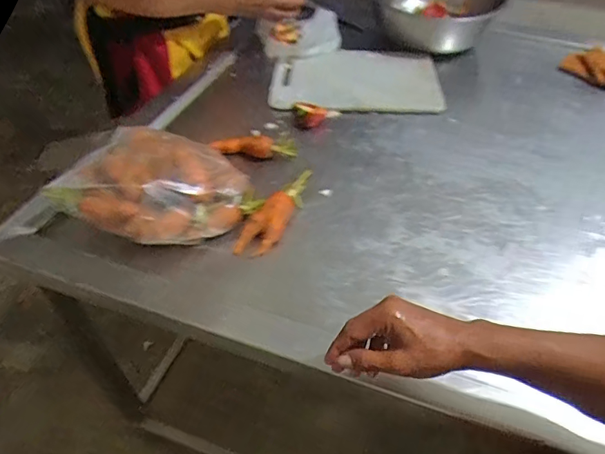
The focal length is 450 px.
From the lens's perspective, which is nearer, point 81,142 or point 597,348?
point 597,348

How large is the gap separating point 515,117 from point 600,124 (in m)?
0.144

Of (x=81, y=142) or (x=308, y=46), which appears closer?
(x=308, y=46)

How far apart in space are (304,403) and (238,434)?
16.2 cm

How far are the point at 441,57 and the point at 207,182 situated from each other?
0.667 m

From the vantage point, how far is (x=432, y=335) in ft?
1.314

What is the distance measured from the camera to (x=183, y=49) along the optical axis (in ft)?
3.091

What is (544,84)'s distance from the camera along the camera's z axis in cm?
91.1

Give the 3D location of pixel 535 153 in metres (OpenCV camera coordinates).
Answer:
(0.406, -0.127, 0.768)

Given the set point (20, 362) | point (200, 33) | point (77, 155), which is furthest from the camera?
point (77, 155)

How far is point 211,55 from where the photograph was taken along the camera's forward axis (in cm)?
97.3

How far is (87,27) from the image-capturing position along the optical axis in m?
0.945

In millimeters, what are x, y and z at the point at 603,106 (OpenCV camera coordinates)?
(564, -225, 822)

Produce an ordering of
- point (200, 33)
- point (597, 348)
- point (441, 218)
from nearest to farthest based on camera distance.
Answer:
point (597, 348) → point (441, 218) → point (200, 33)

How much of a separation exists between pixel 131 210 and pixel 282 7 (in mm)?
573

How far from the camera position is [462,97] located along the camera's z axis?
109.2 cm

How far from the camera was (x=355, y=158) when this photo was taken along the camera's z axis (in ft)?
2.576

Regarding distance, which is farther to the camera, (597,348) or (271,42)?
(271,42)

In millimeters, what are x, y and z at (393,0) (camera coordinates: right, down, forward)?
(220, -544, 1087)

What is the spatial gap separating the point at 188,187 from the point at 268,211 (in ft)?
0.369

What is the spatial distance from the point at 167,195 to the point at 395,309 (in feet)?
1.106

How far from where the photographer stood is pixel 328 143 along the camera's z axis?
80.0 cm

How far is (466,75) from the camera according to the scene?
1.048m
